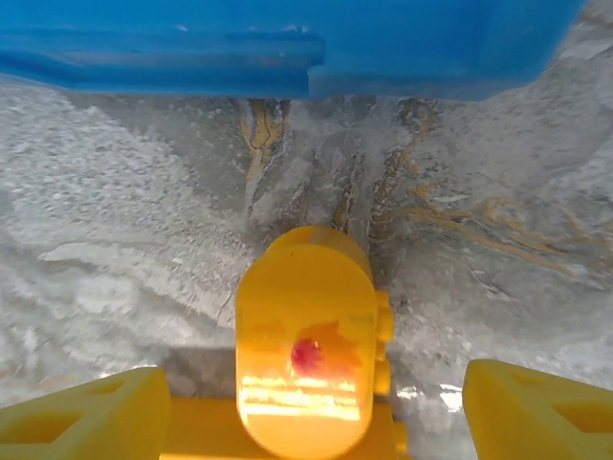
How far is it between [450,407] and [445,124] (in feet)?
0.32

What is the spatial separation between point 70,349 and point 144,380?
9.2 cm

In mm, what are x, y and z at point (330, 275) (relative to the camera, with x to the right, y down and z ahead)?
(6, 12, 107)

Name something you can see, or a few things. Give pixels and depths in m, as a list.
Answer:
- orange brick (309, 342): 0.109 m

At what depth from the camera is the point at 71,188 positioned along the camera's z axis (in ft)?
0.47

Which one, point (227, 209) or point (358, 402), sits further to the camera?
point (227, 209)

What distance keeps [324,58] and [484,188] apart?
77 mm

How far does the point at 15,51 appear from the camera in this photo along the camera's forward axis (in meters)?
0.08

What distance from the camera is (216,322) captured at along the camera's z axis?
146mm

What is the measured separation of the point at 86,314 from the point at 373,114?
124 mm

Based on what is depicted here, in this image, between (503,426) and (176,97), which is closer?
(503,426)

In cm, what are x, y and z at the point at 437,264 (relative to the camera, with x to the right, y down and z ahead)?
(4.3, 1.1, 13.4)

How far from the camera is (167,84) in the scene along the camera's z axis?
105 mm

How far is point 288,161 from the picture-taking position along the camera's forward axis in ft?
0.44

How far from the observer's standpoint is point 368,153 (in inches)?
5.14

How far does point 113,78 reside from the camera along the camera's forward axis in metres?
0.10

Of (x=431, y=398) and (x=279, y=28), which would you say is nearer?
(x=279, y=28)

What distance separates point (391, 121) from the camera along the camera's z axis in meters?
0.13
